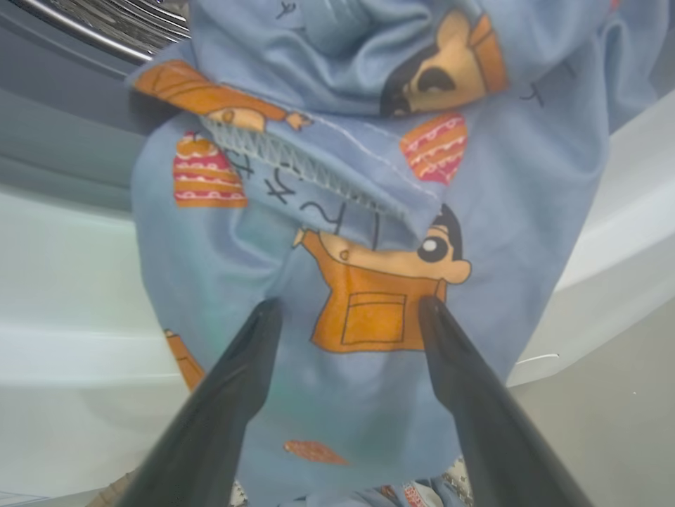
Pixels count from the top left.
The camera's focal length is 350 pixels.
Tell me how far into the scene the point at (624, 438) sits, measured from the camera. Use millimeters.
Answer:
The point at (624, 438) sits about 360 mm away.
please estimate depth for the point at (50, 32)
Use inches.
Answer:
4.3 in, roughly.
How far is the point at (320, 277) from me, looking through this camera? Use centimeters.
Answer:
The point at (320, 277) sits about 8.6 cm away.
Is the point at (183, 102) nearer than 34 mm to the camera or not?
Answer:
No
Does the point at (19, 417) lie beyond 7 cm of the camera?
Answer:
Yes
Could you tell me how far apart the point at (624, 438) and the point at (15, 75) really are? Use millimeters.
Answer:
~550 mm
